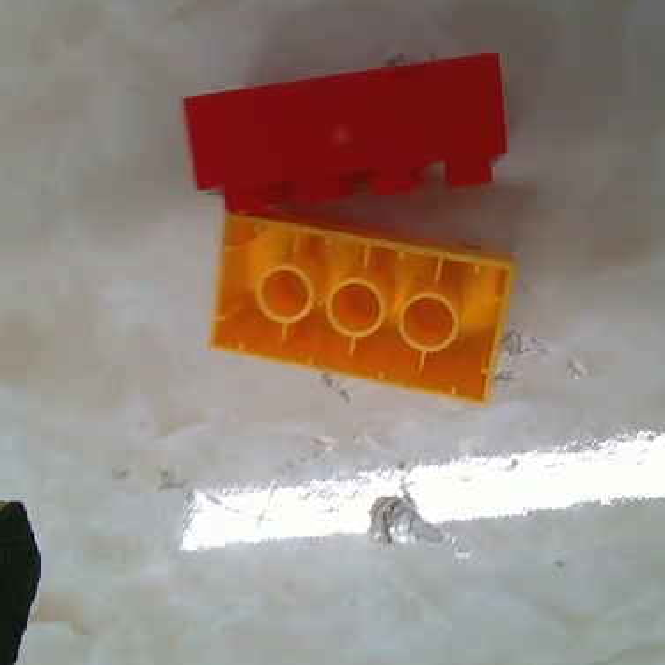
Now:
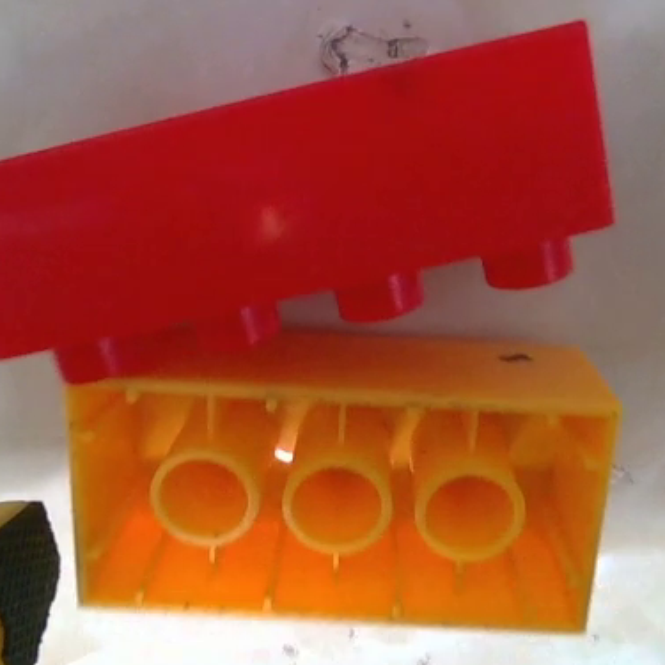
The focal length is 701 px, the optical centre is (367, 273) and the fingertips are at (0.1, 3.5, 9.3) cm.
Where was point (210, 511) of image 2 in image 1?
[288, 303]
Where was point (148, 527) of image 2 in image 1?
[253, 308]
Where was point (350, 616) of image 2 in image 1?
[354, 374]
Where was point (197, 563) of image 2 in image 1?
[277, 333]
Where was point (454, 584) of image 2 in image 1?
[417, 366]
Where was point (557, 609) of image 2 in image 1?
[473, 386]
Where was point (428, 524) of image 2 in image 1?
[404, 323]
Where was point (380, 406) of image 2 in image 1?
[386, 249]
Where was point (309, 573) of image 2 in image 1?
[337, 350]
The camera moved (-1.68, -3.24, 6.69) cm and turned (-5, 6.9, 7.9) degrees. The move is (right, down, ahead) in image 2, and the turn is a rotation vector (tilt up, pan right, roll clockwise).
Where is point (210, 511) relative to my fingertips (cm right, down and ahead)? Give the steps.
In image 1: (288, 303)
Lens distortion: small
Corrected for the turn = (288, 303) rotated by (5, -6.9, -7.9) degrees = (202, 259)
Shift in y = 259 − 511 = -252 px
Pixels from centre = 259 − 273 = -14 px
Depth = (focal length × move down − pixels from centre × move ahead) / shift = (701 × (-3.24) − (-14) × 6.69) / (-252) = (-2271.24 − (-93.66)) / (-252) = -2177.58 / (-252) = 8.6 cm
Right of the camera = (x − centre x) × depth / focal length = (210 − 367) × 8.6 / 701 = -1.9 cm
Down from the camera = (y − centre y) × depth / focal length = (511 − 273) × 8.6 / 701 = 2.9 cm
Offset = (right, down, depth) − fingertips = (-1.9, 2.9, 8.6) − (0.1, 3.5, 9.3) = (-2.0, -0.6, -0.7) cm
Between the fingers? maybe
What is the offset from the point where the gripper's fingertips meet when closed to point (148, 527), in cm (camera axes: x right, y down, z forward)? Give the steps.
In image 1: (253, 308)
Lens distortion: small
Corrected for the turn = (253, 308) rotated by (5, -6.9, -7.9) degrees = (167, 269)
Shift in y = 269 − 527 = -258 px
Pixels from centre = 269 − 273 = -4 px
Depth = (focal length × move down − pixels from centre × move ahead) / shift = (701 × (-3.24) − (-4) × 6.69) / (-258) = (-2271.24 − (-26.76)) / (-258) = -2244.48 / (-258) = 8.7 cm
Right of the camera = (x − centre x) × depth / focal length = (148 − 367) × 8.7 / 701 = -2.7 cm
Down from the camera = (y − centre y) × depth / focal length = (527 − 273) × 8.7 / 701 = 3.2 cm
Offset = (right, down, depth) − fingertips = (-2.7, 3.2, 8.7) − (0.1, 3.5, 9.3) = (-2.8, -0.3, -0.6) cm
Between the fingers? maybe
